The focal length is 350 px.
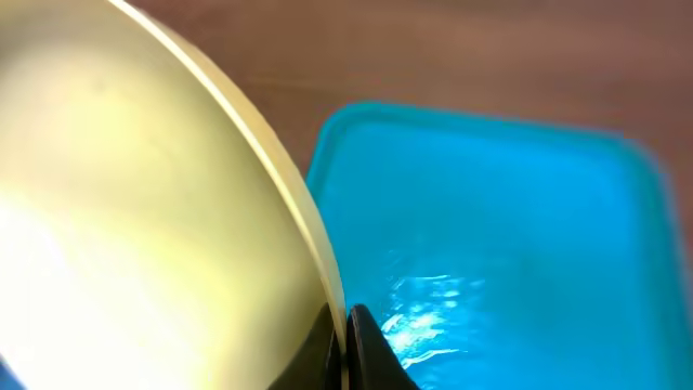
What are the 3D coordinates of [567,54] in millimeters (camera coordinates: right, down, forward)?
(274, -169, 424)

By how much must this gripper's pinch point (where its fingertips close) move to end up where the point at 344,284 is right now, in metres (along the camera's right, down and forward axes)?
(0.001, 0.038, 0.189)

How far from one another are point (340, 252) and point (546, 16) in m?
0.380

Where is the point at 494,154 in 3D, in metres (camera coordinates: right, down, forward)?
(0.149, -0.039, 0.346)

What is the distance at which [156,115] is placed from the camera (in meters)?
0.107

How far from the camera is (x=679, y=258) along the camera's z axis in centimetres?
30.4

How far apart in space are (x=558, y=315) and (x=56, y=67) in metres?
0.340

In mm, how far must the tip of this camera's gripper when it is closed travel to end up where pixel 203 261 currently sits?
56

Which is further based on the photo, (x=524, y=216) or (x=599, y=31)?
(x=599, y=31)

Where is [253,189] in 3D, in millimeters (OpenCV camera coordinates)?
(-26, -1, 104)

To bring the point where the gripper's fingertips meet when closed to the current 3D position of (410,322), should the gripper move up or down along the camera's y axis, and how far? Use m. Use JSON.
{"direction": "down", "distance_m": 0.065}

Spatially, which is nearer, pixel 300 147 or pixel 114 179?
pixel 114 179

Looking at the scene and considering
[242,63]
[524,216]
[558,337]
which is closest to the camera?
[558,337]

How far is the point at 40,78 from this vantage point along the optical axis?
11.1cm

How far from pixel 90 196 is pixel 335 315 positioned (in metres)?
0.101

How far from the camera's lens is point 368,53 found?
1.349 feet

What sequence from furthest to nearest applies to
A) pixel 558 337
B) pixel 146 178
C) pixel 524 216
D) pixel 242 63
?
pixel 242 63 → pixel 524 216 → pixel 558 337 → pixel 146 178

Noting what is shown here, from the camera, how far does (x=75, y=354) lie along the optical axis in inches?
5.48

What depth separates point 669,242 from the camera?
309 millimetres

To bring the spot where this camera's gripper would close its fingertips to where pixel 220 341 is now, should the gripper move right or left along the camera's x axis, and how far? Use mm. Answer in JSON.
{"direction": "left", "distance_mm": 44}

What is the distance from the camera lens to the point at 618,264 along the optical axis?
0.299m

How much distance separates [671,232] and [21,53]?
0.456 metres

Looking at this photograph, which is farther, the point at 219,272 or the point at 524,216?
the point at 524,216

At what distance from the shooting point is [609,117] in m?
0.380

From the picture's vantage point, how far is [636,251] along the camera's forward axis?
29.9cm

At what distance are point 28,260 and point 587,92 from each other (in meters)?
0.497

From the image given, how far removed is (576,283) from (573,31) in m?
0.317
